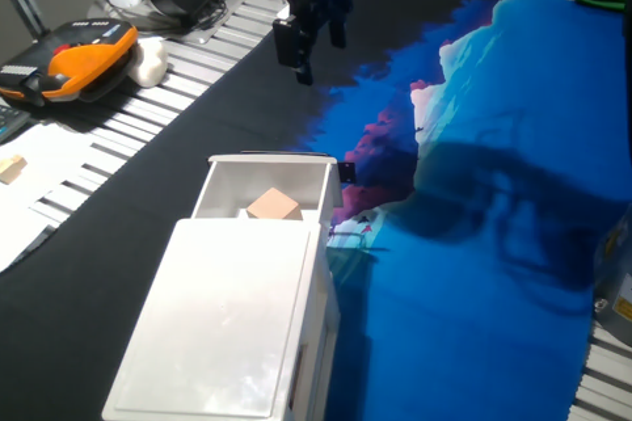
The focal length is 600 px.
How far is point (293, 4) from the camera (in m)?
0.729
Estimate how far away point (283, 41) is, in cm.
73.4
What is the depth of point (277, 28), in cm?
72.4
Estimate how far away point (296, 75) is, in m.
0.789
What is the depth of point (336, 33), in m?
0.842
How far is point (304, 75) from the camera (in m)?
0.788
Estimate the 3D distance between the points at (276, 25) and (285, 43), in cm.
2.4
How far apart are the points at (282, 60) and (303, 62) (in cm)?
2.7
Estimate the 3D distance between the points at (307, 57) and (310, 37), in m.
0.026
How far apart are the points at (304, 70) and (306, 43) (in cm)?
3.8
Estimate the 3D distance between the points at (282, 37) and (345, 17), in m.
0.127
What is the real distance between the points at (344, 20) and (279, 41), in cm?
12.4
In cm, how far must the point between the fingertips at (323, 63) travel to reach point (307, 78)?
5.0
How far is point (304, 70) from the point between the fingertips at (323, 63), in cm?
5.6
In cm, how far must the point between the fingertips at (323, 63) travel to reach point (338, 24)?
5.8
